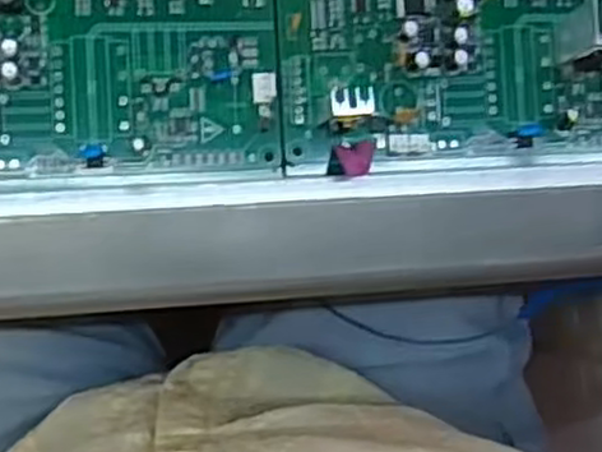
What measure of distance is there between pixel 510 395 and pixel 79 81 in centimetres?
33.6

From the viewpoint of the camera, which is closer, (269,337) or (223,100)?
(223,100)

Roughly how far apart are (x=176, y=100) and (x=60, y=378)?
22.0cm

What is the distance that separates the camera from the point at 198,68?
1.217 ft

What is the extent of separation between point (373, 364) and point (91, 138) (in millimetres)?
259

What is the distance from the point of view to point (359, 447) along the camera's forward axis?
1.060 ft

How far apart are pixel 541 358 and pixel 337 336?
0.834 ft

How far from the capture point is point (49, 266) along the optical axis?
1.165 feet

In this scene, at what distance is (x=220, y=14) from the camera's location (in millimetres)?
373

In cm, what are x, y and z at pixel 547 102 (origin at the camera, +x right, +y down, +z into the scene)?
(10.8, -5.4, 39.6)

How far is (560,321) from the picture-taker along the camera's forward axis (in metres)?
0.723

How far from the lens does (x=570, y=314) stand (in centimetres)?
71.2

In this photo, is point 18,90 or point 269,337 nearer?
point 18,90

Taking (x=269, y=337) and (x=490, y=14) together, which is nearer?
(x=490, y=14)

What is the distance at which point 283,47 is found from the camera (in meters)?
0.377

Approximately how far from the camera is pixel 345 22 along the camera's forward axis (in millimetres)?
382

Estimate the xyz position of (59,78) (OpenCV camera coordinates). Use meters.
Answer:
(-0.097, -0.059, 0.361)

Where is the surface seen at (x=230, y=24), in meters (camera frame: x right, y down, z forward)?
(-0.030, -0.084, 0.374)

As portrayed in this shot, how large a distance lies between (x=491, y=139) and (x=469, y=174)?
1.8cm

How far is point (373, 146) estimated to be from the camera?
0.378 metres

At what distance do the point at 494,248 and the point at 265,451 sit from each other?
12.9 centimetres
